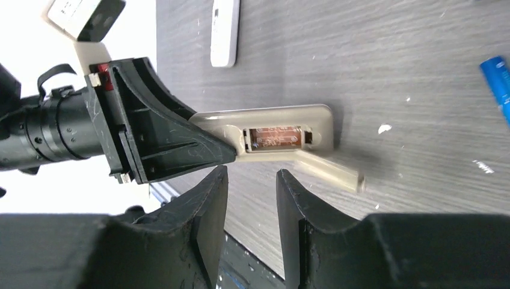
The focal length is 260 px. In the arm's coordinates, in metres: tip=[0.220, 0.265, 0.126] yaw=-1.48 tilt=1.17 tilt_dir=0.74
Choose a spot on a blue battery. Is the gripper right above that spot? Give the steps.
Blue battery: at (494, 70)
Where the gripper would land: (343, 164)
Error right in the picture: about 0.082 m
Error up in the picture: about 0.059 m
Picture right, in the arm's axes = (cos(yaw), sin(yaw)) = (cos(-1.48), sin(-1.48)) = (0.091, -0.996)
Picture up, in the arm's axes = (-sin(yaw), cos(yaw)) = (0.996, 0.091)
Move = error right * picture right + error up * picture up = 0.082 * (0.091, -0.996) + 0.059 * (0.996, 0.091) = (0.066, -0.076) m
Target = tip + move = (0.220, 0.265) + (0.066, -0.076) = (0.286, 0.189) m
Length of the move = sqrt(0.066^2 + (-0.076)^2) = 0.101 m
Lined up (within 0.02 m)? 0.101 >= 0.02, so no
